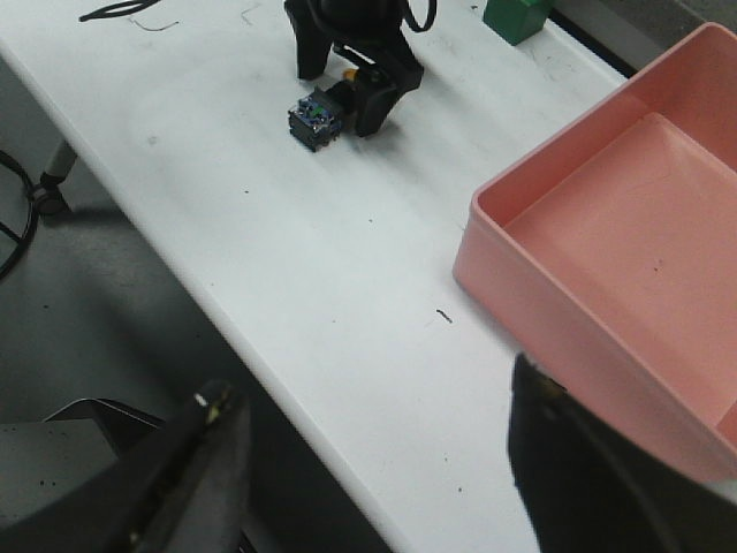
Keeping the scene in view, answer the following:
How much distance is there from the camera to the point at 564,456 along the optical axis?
87 mm

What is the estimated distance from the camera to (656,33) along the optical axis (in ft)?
1.755

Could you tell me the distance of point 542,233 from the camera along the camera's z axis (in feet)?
1.577

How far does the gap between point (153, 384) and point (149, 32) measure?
2.534 ft

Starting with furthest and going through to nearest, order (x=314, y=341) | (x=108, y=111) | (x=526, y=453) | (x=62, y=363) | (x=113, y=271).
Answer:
(x=113, y=271) → (x=62, y=363) → (x=108, y=111) → (x=314, y=341) → (x=526, y=453)

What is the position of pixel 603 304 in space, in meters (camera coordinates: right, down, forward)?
(0.191, 0.033, 0.455)

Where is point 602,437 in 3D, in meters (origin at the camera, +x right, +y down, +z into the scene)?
(0.035, 0.026, 0.085)

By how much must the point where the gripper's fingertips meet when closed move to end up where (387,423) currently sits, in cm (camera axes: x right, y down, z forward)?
(1.3, 7.9, 27.8)

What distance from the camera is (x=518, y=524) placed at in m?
0.374

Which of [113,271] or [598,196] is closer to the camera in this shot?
[598,196]

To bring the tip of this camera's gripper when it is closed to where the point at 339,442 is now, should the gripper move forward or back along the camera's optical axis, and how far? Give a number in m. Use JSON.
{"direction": "forward", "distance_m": 0.268}

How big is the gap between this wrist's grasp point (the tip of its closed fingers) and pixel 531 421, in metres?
0.031

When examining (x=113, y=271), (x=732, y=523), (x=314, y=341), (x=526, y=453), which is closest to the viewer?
(x=732, y=523)

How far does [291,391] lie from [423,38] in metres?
0.386

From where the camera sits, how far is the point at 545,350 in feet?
1.339

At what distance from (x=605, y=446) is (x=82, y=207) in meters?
1.390

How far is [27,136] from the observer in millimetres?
1339

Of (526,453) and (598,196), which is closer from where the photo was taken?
(526,453)

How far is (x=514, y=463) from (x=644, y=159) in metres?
0.499

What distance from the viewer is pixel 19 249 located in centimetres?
121.9

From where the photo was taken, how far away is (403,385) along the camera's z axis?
0.409 m

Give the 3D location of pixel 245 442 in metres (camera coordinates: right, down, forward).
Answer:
(-0.024, 0.036, 0.113)

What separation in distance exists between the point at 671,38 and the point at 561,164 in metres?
0.184

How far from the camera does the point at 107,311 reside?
1185 millimetres

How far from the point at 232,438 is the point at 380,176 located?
0.408 metres

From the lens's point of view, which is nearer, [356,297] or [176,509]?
[176,509]

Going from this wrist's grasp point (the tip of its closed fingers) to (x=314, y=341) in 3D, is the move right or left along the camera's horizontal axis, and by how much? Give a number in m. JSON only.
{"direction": "left", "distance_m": 0.040}
